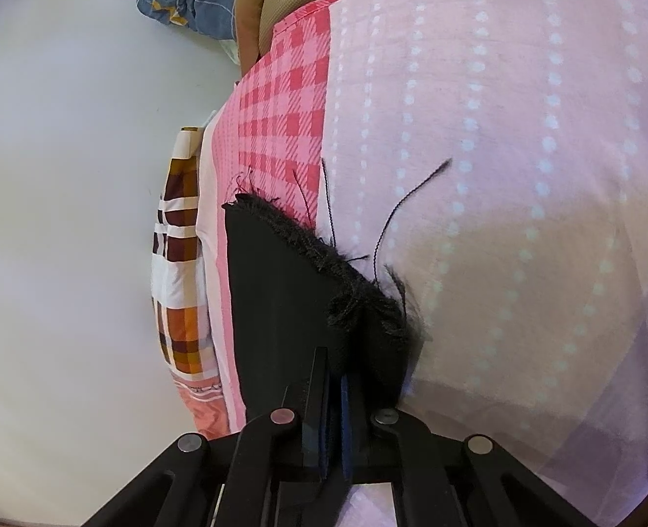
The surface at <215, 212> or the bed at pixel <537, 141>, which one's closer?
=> The bed at pixel <537, 141>, it seems.
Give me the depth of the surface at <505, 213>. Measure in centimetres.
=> Depth: 6.2 centimetres.
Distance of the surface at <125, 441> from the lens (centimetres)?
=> It's 76.1 centimetres away.
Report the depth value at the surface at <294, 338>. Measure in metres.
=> Its depth is about 0.149 metres.
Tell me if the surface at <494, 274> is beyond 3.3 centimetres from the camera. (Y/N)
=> Y
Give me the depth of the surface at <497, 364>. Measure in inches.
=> Somewhere near 2.7 inches.
